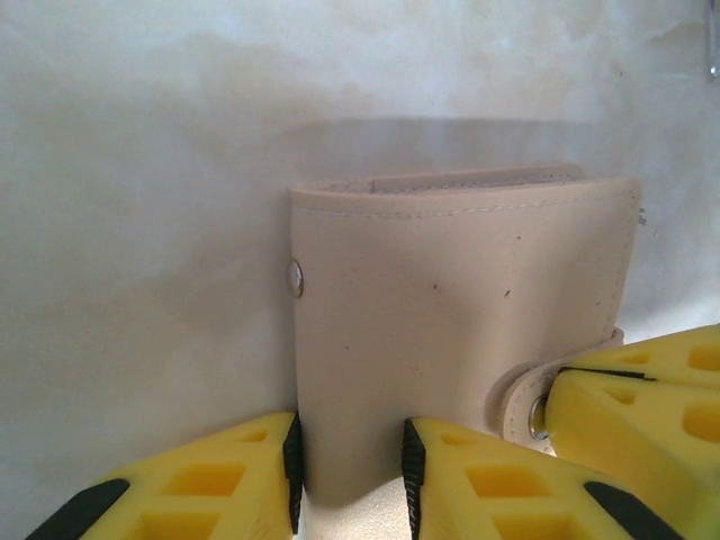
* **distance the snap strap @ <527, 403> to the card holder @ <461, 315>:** 31 mm
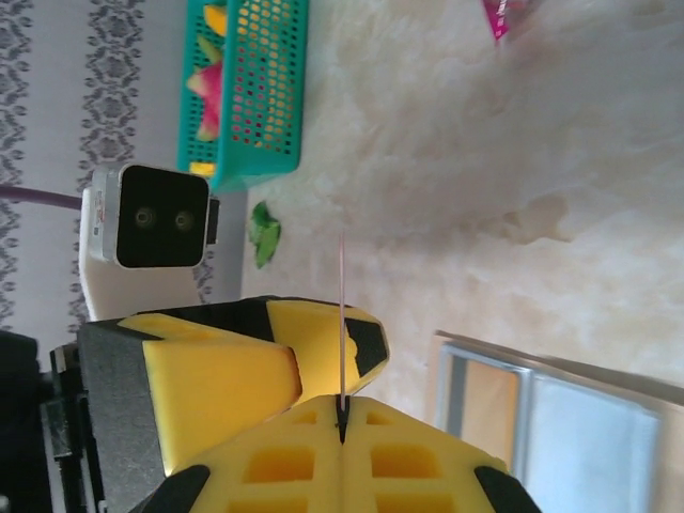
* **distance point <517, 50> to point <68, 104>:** 613 mm
